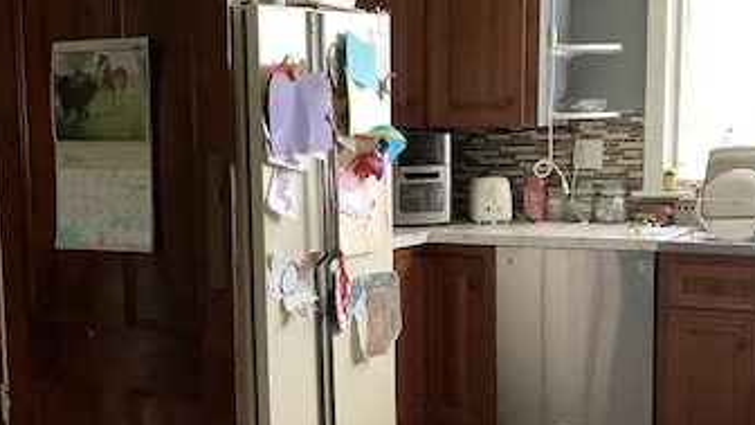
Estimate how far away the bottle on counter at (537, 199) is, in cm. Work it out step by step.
Opposite edges: (535, 176), (535, 222)
Physical size ~ 18.2 cm
Size in pixels = 222 - 176 = 46 px
Focal length ~ 1290 px
Depth = focal length * physical size / size in pixels = 1290 * 18.2 / 46 = 510.4 cm
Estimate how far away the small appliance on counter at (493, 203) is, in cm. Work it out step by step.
Opposite edges: (490, 175), (490, 224)
Physical size ~ 19.4 cm
Size in pixels = 224 - 175 = 49 px
Depth = focal length * physical size / size in pixels = 1290 * 19.4 / 49 = 510.7 cm
